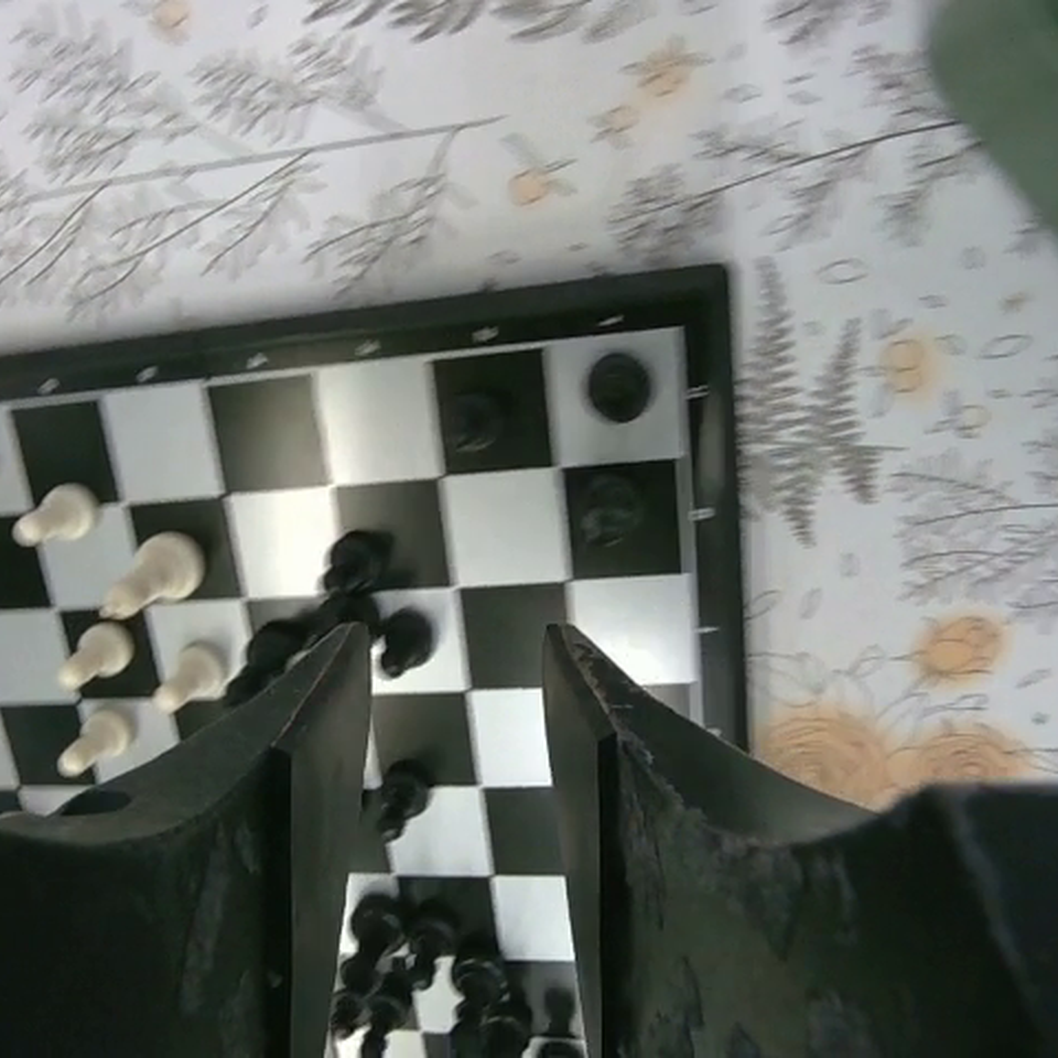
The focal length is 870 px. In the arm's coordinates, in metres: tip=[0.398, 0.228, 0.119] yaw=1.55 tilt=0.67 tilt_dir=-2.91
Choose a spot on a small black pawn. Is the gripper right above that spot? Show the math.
Small black pawn: pixel (404, 627)
Where the gripper would land: (520, 537)
Offset right in the image ≈ -0.031 m
Offset up in the image ≈ -0.026 m
Image right, in the arm's axes = (cos(yaw), sin(yaw)) = (cos(1.55), sin(1.55)) = (0.021, 1.000)
Image up, in the arm's axes = (-sin(yaw), cos(yaw)) = (-1.000, 0.021)
Move = offset right × image right + offset up × image up = -0.031 × (0.021, 1.000) + (-0.026) × (-1.000, 0.021) = (0.025, -0.032) m
Target = tip + move = (0.398, 0.228) + (0.025, -0.032) = (0.423, 0.196) m
Distance to move = √(0.025² + (-0.032)²) = 0.041 m
Lined up (within 0.02 m)? 0.041 ≥ 0.02, so no
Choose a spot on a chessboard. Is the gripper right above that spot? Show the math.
Chessboard: pixel (258, 441)
Where the gripper would land: (520, 537)
Offset right in the image ≈ -0.073 m
Offset up in the image ≈ 0.025 m
Image right, in the arm's axes = (cos(yaw), sin(yaw)) = (cos(1.55), sin(1.55)) = (0.021, 1.000)
Image up, in the arm's axes = (-sin(yaw), cos(yaw)) = (-1.000, 0.021)
Move = offset right × image right + offset up × image up = -0.073 × (0.021, 1.000) + 0.025 × (-1.000, 0.021) = (-0.027, -0.072) m
Target = tip + move = (0.398, 0.228) + (-0.027, -0.072) = (0.371, 0.156) m
Distance to move = √((-0.027)² + (-0.072)²) = 0.077 m
Lined up (within 0.02 m)? 0.077 ≥ 0.02, so no
